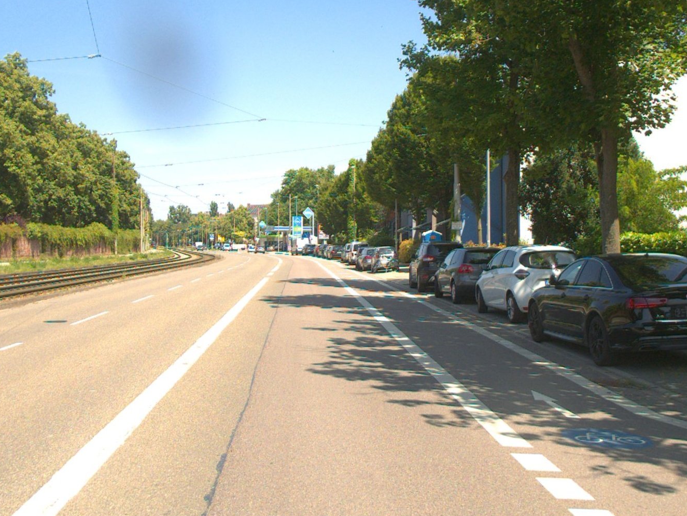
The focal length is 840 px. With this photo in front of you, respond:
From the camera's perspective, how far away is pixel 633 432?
752 cm

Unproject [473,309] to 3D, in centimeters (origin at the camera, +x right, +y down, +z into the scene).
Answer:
(330, 124, 2146)

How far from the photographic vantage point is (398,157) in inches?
2197

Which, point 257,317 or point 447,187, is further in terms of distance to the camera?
point 447,187

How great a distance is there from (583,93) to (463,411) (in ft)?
42.6

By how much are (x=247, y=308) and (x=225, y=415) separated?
1245 cm

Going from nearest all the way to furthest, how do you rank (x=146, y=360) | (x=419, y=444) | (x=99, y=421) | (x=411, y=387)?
1. (x=419, y=444)
2. (x=99, y=421)
3. (x=411, y=387)
4. (x=146, y=360)

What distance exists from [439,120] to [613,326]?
1778 centimetres

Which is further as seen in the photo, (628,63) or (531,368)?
(628,63)

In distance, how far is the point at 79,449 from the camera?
630 centimetres

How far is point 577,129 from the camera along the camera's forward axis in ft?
64.3

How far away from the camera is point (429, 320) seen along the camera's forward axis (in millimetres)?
18478

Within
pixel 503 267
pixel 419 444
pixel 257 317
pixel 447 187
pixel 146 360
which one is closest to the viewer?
pixel 419 444

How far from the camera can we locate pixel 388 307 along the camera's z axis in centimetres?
2167

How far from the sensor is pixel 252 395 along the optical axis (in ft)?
28.3

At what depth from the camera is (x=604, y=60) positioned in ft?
60.8

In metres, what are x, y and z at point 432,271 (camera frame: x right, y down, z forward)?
(3.00, 0.45, 28.46)

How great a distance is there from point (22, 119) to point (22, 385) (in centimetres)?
7160

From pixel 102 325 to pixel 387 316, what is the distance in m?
6.33

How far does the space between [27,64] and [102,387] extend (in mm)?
75619

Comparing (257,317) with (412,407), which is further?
(257,317)

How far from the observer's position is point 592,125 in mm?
18863

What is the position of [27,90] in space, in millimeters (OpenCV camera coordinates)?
(-28961, -14658, 75707)
